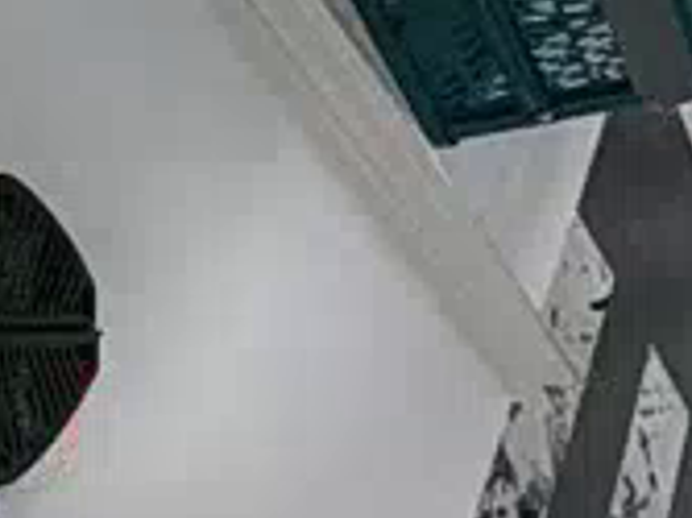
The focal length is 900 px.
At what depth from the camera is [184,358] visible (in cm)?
36.7

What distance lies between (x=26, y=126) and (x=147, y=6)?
0.077 meters

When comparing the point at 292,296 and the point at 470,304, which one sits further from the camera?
the point at 470,304

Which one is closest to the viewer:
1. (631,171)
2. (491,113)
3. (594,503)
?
(491,113)

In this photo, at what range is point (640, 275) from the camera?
8.663 feet

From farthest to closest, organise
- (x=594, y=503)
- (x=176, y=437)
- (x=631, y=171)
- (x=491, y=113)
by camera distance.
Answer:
(x=631, y=171) > (x=594, y=503) > (x=491, y=113) > (x=176, y=437)

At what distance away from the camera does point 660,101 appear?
0.428m

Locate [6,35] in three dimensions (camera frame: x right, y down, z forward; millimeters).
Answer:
(-117, -77, 321)

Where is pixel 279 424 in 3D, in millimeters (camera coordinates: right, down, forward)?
(-30, 75, 405)

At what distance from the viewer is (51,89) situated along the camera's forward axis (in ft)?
1.089

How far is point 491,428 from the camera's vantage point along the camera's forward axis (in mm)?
541

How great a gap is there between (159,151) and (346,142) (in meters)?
0.110

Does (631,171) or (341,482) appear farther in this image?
(631,171)

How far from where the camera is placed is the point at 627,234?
2.605m

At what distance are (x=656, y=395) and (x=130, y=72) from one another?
2.600 metres

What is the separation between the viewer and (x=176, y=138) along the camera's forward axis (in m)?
0.374

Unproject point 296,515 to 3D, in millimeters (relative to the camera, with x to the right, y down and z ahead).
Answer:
(-23, 118, 407)

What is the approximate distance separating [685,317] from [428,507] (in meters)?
2.672

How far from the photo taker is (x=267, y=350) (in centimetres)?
40.3

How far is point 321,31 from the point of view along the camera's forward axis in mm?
398

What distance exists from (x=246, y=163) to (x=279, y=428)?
0.392 feet

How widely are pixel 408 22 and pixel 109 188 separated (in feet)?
0.628

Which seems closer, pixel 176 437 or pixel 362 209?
pixel 176 437
